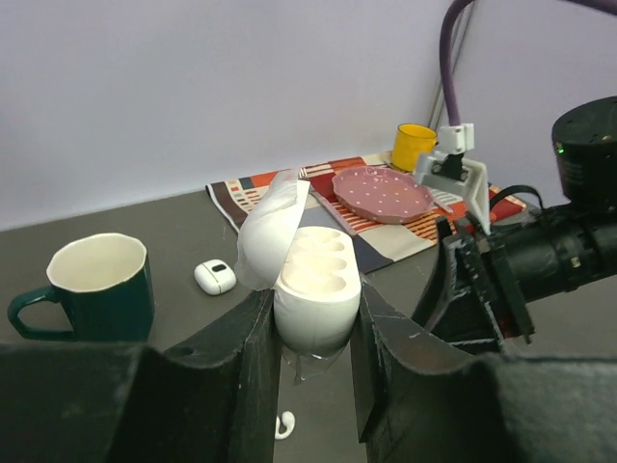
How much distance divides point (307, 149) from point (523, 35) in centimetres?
52.1

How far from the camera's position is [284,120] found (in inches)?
29.84

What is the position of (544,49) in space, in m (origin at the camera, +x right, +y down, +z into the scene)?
(0.477, -0.377, 0.770)

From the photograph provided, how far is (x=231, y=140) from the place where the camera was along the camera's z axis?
28.04 inches

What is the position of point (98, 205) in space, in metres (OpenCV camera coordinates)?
(-0.357, -0.043, 0.621)

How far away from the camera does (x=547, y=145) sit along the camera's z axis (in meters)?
0.811

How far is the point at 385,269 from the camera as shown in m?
0.565

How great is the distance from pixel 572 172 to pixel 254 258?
23.5 centimetres

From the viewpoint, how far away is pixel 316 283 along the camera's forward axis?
0.105 m

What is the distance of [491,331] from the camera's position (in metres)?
0.269

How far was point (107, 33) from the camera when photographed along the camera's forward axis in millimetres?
515

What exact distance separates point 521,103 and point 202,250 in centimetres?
75.4

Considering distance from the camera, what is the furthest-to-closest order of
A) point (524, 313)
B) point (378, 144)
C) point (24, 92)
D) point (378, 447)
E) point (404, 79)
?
point (378, 144) > point (404, 79) > point (24, 92) > point (524, 313) > point (378, 447)

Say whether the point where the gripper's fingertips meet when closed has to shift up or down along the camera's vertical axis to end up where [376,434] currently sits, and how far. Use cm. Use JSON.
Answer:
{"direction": "down", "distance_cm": 1.7}

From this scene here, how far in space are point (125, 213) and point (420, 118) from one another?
30.06 inches

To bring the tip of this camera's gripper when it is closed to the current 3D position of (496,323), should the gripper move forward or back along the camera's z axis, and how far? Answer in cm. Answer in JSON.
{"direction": "forward", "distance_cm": 11.1}

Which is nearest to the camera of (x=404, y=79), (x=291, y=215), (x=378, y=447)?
(x=378, y=447)

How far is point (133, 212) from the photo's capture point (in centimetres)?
61.2

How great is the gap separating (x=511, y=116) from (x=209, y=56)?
2.203 feet

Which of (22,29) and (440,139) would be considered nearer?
(440,139)

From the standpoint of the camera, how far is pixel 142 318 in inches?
14.84

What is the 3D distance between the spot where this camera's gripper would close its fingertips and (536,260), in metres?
0.193

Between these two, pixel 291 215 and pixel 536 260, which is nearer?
pixel 291 215

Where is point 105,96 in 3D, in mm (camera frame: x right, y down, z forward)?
(-309, -201, 554)

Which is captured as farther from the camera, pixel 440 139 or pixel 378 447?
pixel 440 139

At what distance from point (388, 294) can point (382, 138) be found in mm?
549

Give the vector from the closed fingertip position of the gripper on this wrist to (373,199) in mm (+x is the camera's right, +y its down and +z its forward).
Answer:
(114, -82, 570)
